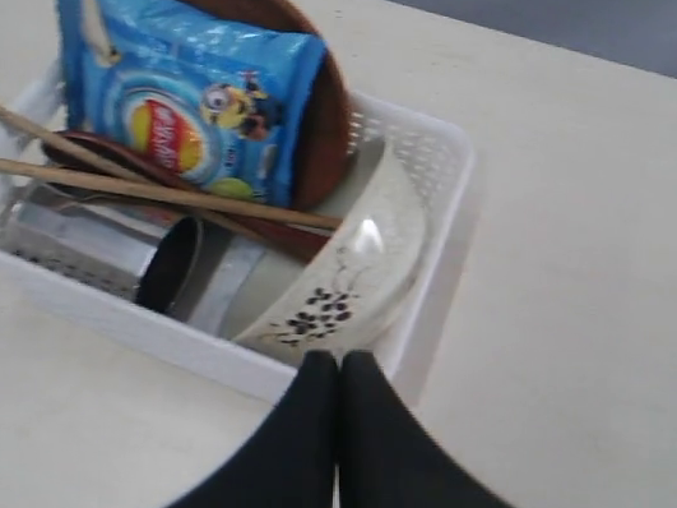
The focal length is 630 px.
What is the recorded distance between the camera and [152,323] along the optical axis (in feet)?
0.843

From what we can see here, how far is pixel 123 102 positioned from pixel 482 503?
0.283 metres

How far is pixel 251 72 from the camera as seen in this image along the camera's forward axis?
28.5cm

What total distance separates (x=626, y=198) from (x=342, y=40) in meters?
0.224

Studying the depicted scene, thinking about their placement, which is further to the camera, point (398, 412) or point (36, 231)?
point (36, 231)

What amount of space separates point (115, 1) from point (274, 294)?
6.64 inches

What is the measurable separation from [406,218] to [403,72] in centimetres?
21.2

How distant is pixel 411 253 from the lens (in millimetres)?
273

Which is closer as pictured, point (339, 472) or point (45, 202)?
point (339, 472)

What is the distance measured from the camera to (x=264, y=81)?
0.287m

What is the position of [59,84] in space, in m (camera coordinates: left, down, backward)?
(0.144, -0.087, -0.320)

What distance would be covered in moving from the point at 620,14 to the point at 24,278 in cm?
66.8

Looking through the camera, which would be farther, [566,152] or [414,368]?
[566,152]

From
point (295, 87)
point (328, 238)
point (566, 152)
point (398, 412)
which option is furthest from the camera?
point (566, 152)

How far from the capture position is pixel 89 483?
1.012 feet

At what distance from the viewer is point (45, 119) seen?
0.319 metres

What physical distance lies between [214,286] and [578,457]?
0.213 metres

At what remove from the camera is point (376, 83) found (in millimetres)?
443

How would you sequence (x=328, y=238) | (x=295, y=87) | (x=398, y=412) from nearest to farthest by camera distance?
(x=398, y=412) < (x=295, y=87) < (x=328, y=238)

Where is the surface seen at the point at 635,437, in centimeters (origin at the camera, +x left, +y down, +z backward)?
(-15.5, 9.6, -34.0)

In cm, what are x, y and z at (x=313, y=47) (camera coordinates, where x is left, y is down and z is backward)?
(1.1, -9.1, -27.7)

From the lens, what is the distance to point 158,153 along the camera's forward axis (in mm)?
318

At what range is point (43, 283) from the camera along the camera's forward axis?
27.9 centimetres
